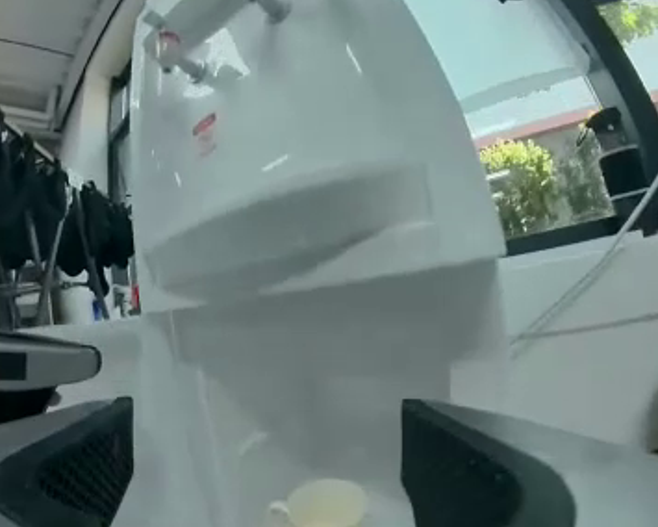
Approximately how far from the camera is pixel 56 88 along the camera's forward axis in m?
1.853

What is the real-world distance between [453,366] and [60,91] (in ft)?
13.035

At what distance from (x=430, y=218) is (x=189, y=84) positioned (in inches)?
9.95

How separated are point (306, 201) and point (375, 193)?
0.113 feet

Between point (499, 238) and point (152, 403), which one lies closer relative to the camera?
point (499, 238)

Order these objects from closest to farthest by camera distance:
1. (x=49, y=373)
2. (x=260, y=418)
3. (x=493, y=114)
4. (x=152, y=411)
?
(x=49, y=373), (x=152, y=411), (x=260, y=418), (x=493, y=114)

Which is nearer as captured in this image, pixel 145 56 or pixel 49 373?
pixel 49 373

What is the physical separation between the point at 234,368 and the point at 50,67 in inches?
142.78

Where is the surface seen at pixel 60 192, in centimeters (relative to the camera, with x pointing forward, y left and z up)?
(58.6, 79.4, 23.1)

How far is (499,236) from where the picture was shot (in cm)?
12.9

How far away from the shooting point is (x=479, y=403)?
163mm

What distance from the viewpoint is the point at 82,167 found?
163.2 cm

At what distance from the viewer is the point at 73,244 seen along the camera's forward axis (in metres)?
0.704

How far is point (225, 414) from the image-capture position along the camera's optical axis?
273mm

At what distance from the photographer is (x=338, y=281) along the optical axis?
0.504 feet

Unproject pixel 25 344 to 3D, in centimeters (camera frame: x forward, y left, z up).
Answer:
(11.1, 19.5, -5.4)

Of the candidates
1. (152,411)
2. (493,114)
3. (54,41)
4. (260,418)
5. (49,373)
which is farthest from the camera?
(54,41)

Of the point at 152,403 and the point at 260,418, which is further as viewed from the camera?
the point at 260,418

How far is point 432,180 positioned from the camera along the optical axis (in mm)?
137

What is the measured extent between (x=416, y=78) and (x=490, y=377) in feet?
0.577

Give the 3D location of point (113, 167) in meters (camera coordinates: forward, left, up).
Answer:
(1.796, 1.722, 0.821)

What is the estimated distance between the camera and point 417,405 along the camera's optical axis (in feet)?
0.267

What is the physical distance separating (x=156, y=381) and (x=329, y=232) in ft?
0.822
